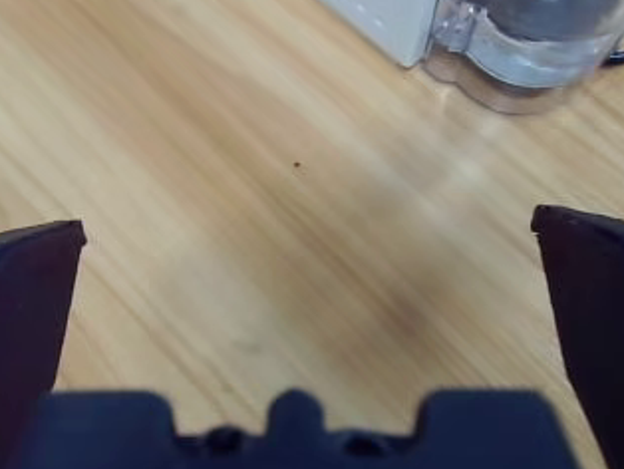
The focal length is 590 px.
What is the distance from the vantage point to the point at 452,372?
25.6cm

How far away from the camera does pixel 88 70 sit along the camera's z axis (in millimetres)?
311

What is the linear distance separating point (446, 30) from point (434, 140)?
50mm

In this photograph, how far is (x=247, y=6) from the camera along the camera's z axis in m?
0.320

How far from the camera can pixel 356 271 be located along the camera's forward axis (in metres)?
0.272

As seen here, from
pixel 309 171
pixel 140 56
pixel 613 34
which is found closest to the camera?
pixel 613 34

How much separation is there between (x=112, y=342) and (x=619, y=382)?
0.734 ft

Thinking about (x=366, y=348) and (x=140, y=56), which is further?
(x=140, y=56)

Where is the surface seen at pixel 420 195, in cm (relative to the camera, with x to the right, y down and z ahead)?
(5.1, -1.8, 28.2)

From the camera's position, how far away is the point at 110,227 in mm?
283

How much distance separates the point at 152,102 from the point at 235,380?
149mm

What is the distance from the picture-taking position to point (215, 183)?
0.288 m

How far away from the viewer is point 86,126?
0.301 metres

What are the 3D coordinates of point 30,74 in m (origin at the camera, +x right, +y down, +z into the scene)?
(-0.150, -0.085, 0.312)

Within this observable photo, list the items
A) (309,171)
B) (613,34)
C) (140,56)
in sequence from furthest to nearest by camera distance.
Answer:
(140,56)
(309,171)
(613,34)

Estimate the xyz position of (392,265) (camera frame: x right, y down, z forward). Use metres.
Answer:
(0.037, 0.014, 0.272)

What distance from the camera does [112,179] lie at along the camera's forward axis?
291 mm

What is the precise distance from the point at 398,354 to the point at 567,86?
145 mm

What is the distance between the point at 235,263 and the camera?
10.83 inches

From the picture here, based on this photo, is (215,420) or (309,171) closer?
(215,420)

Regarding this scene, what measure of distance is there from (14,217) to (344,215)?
0.162 metres

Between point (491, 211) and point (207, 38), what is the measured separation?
17.1 cm

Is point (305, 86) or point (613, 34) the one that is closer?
point (613, 34)
